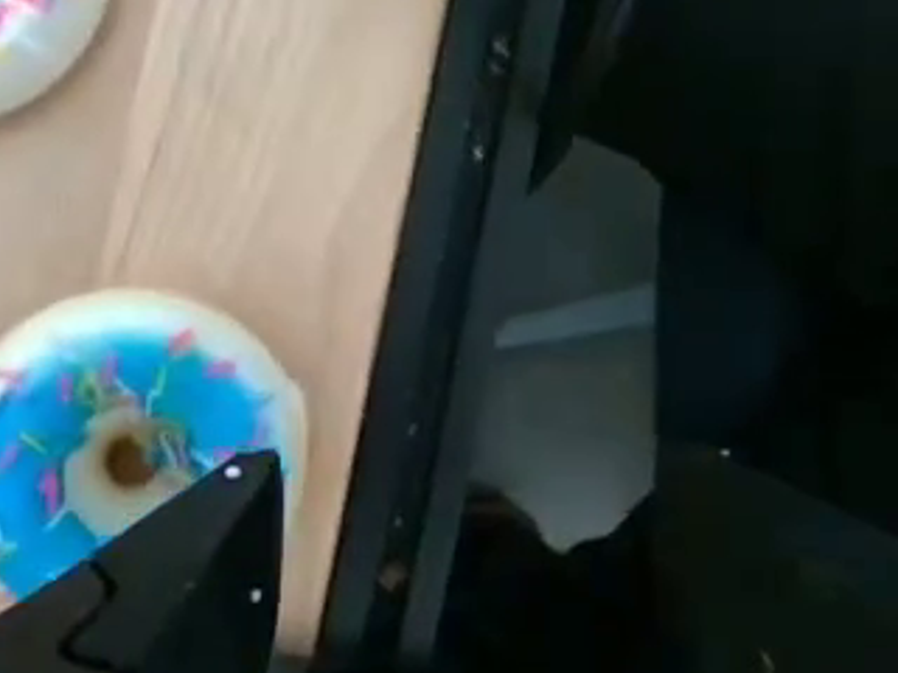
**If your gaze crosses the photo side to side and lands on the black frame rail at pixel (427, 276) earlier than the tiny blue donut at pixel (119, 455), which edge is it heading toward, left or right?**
left

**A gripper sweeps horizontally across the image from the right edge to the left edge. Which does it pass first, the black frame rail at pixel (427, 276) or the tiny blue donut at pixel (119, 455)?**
the black frame rail

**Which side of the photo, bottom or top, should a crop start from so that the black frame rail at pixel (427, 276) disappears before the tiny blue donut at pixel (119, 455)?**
top

